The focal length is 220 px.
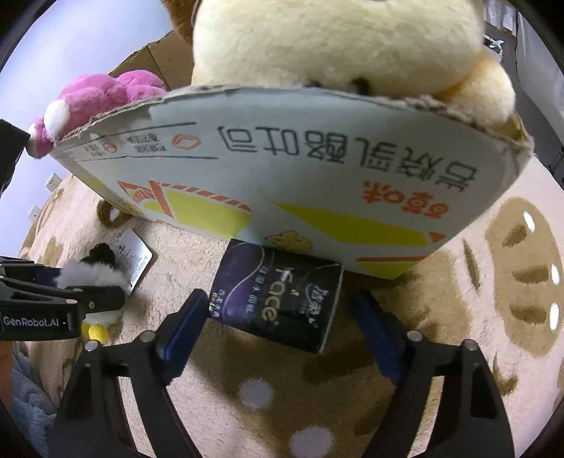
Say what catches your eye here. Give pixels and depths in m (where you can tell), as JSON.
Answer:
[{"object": "box", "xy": [282, 175], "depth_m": 0.055}, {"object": "tissue pack", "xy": [279, 296], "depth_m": 0.101}, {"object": "big cream bear", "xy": [334, 52]}, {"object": "pink plush", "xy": [92, 102]}]

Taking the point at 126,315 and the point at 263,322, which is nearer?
the point at 263,322

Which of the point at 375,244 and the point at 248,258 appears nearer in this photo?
the point at 375,244

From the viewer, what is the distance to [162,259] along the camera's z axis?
14.3 centimetres

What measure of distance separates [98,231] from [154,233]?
9.3 cm

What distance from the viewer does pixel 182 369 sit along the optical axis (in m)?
0.070

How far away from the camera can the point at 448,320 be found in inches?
3.82

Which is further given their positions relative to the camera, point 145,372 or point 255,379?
point 255,379

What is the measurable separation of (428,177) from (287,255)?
81mm

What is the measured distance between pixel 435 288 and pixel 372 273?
0.152 ft

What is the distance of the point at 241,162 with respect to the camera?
54mm

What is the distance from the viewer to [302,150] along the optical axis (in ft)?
0.143

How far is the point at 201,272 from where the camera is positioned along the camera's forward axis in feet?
0.441

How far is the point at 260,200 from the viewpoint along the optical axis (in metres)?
0.071

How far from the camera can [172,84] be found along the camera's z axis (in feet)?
0.568

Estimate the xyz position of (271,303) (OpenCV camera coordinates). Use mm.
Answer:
(-5, 33, 100)

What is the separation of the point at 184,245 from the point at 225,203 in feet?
0.270

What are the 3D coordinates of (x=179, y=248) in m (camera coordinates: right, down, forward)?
(-0.074, 0.011, 0.145)
